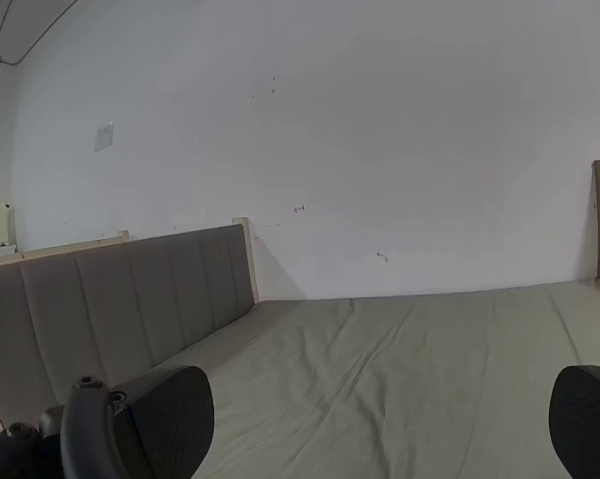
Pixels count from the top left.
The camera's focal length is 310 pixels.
Q1. What's the camera depth reading for point (551,9)?
Options: 475 millimeters | 779 millimeters | 1277 millimeters
A1. 779 millimeters

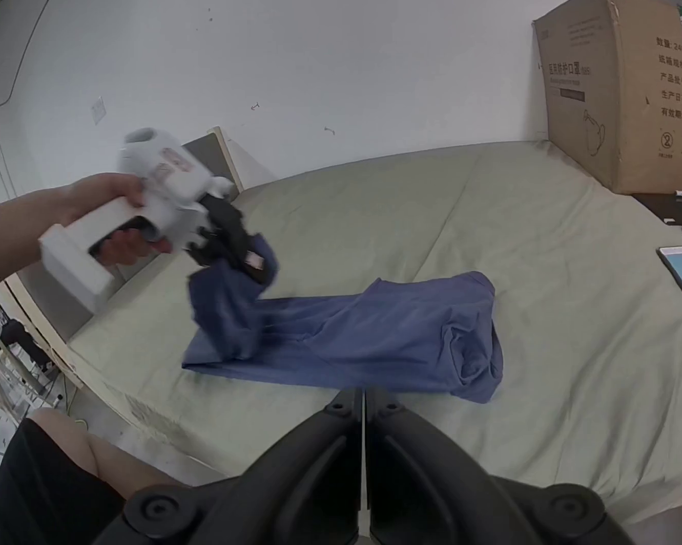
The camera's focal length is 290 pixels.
Q2. What's the camera depth reading for point (490,139)?
Options: 1006 millimeters | 535 millimeters
A2. 1006 millimeters

